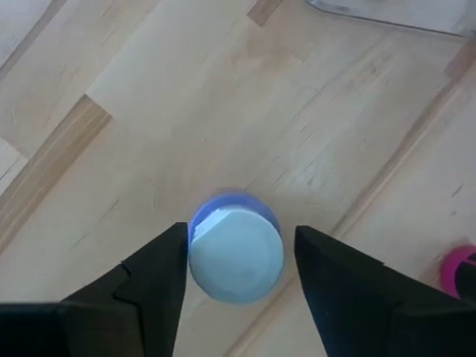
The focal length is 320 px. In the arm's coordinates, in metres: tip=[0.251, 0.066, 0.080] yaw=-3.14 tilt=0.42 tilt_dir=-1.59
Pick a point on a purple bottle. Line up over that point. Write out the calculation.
Purple bottle: pixel (234, 247)
Spot straight below the gripper: (242, 237)
Error right in the picture ~ -0.004 m
Error up in the picture ~ -0.001 m
Picture right, in the arm's axes = (cos(yaw), sin(yaw)) = (cos(-3.14), sin(-3.14)) = (-1.000, -0.002)
Picture up, in the arm's axes = (-sin(yaw), cos(yaw)) = (0.002, -1.000)
Move = error right * picture right + error up * picture up = -0.004 * (-1.000, -0.002) + (-0.001) * (0.002, -1.000) = (0.004, 0.001) m
New position = tip + move = (0.251, 0.066) + (0.004, 0.001) = (0.255, 0.067) m
Distance to move = sqrt(0.004**2 + 0.001**2) = 0.004 m
Lined up before moving (within 0.02 m)? 0.004 < 0.02, so yes
